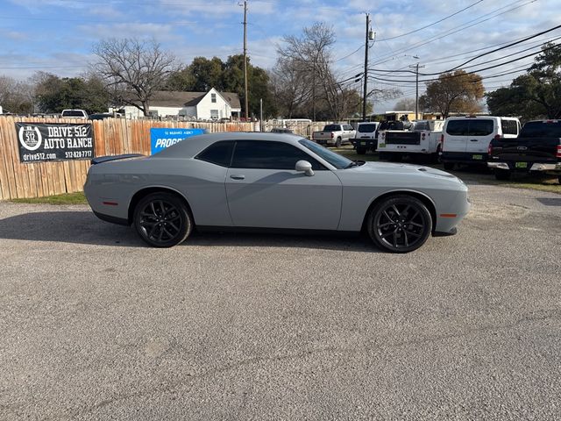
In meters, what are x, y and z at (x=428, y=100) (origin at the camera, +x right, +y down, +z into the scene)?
(26.18, -19.50, 72.38)

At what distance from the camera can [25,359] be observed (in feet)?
9.62

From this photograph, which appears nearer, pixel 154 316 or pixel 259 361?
pixel 259 361

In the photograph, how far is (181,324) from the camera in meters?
3.43

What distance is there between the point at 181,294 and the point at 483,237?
4369mm

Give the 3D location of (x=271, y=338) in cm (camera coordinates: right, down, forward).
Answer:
(-7, 100, 321)

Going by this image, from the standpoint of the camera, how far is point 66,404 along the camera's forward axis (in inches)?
97.2

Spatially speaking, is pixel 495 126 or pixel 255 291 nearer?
pixel 255 291

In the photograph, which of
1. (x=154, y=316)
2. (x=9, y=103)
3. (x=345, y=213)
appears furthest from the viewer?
(x=9, y=103)

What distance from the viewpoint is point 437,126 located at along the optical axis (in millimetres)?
23125

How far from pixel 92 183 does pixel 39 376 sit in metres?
3.39

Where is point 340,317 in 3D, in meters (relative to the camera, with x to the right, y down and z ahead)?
(0.52, 0.93, 3.55)

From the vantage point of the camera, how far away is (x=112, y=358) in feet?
9.66

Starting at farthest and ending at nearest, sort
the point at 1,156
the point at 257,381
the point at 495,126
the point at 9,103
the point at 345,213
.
1. the point at 9,103
2. the point at 495,126
3. the point at 1,156
4. the point at 345,213
5. the point at 257,381

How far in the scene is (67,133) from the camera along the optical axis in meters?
10.0

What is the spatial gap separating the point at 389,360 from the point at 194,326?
62.0 inches

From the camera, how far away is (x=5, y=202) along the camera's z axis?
28.8ft

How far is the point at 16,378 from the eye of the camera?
2713 millimetres

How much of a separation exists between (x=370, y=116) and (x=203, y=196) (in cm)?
6676

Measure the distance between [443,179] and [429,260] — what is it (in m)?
1.06

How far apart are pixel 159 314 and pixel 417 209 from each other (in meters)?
3.27

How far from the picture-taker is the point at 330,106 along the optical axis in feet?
196

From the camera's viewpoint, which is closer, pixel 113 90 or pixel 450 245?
pixel 450 245
